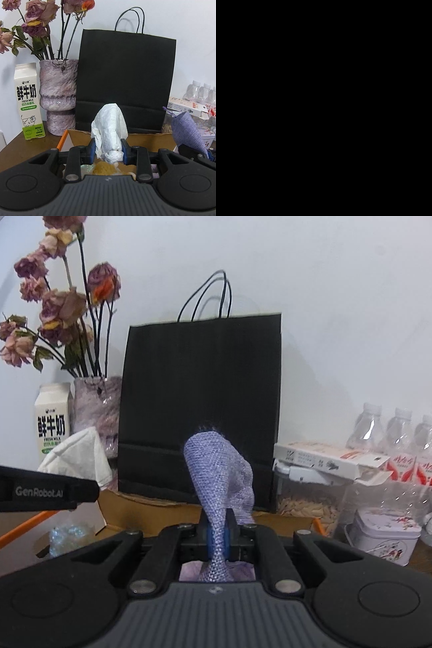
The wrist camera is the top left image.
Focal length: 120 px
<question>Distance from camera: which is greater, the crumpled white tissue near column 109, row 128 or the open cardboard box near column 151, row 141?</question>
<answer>the open cardboard box</answer>
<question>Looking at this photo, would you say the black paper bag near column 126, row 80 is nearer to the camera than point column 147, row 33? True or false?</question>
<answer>true</answer>
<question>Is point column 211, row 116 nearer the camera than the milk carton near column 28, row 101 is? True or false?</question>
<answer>false</answer>
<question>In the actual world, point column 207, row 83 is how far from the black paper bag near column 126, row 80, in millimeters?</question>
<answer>roughly 382 mm</answer>
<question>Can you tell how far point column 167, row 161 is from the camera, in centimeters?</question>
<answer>roughly 7.2 cm</answer>
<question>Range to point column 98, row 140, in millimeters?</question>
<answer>roughly 130 mm</answer>
